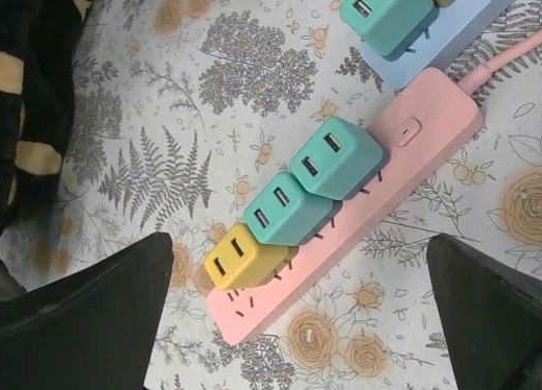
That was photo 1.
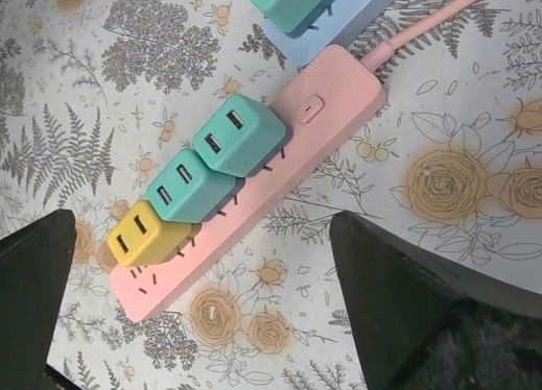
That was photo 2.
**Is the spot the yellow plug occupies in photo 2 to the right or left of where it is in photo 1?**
left

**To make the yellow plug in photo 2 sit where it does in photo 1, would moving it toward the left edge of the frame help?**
no

